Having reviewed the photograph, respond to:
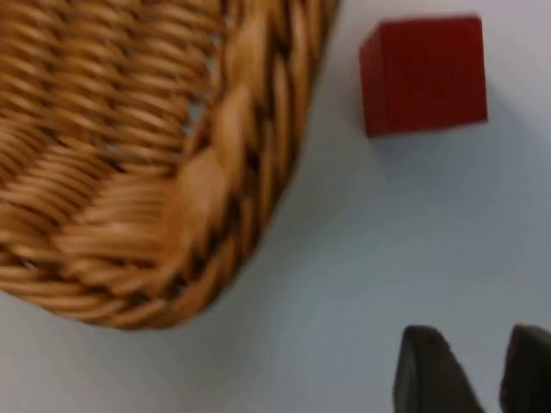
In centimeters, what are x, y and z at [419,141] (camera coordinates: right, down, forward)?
(8.3, -4.6, 30.0)

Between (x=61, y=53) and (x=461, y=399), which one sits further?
(x=61, y=53)

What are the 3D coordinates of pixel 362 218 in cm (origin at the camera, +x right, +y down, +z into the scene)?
(5.1, -0.2, 30.3)

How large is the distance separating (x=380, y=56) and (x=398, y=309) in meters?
0.145

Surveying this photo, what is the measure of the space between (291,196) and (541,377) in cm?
20.3

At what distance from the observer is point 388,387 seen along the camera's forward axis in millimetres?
312

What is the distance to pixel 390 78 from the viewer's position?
246 mm

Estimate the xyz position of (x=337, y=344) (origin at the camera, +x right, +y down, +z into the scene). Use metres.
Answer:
(0.037, 0.073, 0.310)

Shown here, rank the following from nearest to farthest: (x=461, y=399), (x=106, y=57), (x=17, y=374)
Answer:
(x=461, y=399) < (x=106, y=57) < (x=17, y=374)

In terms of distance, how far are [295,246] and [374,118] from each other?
84 millimetres

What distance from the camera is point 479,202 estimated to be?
0.999ft

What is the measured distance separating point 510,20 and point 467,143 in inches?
2.79

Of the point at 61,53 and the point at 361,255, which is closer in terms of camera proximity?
the point at 61,53

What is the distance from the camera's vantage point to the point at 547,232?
1.009 feet

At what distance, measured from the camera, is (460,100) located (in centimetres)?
24.8

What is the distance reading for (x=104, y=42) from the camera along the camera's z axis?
268 millimetres

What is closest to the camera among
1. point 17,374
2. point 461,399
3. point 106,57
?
point 461,399

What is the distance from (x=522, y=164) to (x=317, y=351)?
0.160 m

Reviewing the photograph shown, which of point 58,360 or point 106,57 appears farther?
point 58,360

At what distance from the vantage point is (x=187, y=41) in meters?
0.272

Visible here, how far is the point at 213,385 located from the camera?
309 mm

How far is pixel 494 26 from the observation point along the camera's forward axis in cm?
29.4

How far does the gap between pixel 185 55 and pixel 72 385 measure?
19.7 centimetres
